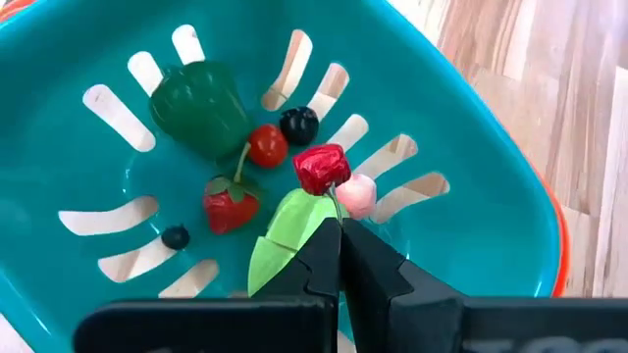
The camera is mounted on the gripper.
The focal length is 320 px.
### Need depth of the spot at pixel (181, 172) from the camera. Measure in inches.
7.6 inches

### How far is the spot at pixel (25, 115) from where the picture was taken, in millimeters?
128 millimeters

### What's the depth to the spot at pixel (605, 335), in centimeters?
3.6 centimeters

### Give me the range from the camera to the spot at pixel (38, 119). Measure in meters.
0.134 meters

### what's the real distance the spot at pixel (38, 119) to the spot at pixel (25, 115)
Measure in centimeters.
0.6 centimeters

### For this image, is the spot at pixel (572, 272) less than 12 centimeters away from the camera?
No

